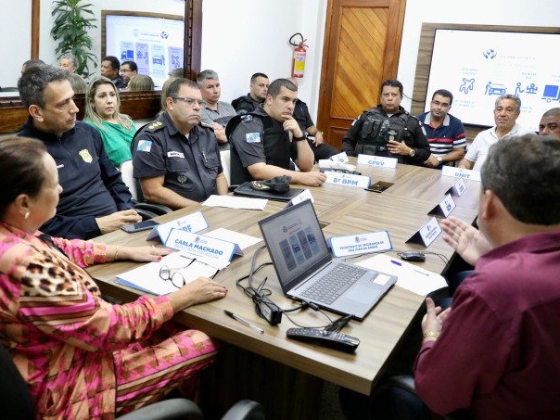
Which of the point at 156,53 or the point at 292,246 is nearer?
the point at 292,246

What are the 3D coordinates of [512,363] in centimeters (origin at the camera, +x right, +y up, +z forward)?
(46, -30, 96)

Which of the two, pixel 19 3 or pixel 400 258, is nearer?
pixel 400 258

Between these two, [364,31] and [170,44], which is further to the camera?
[364,31]

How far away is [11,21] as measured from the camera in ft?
9.79

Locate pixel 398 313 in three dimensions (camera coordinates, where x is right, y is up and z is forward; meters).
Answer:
(0.34, -0.30, 1.41)

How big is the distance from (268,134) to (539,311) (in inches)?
103

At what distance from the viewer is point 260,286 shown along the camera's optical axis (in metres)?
1.52

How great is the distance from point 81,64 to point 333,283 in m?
2.91

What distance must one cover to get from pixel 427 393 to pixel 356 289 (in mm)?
478

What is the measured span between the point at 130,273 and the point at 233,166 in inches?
70.3

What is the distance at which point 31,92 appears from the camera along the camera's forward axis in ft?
6.96

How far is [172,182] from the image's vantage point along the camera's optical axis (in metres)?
2.75

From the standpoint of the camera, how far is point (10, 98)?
297 centimetres

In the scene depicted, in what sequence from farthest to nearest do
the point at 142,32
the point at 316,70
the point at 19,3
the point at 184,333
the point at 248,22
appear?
the point at 316,70 → the point at 248,22 → the point at 142,32 → the point at 19,3 → the point at 184,333

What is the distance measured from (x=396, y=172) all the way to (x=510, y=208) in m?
2.54

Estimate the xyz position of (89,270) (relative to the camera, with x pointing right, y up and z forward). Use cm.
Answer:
(-63, -20, 158)

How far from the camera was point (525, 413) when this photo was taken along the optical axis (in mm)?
1008

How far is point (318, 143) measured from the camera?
5.28 meters

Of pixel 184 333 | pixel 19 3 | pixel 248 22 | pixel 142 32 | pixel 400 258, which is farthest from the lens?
pixel 248 22

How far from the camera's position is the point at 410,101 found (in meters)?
5.85

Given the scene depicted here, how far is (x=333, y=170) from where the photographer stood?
3320 millimetres

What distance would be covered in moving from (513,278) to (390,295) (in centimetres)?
59
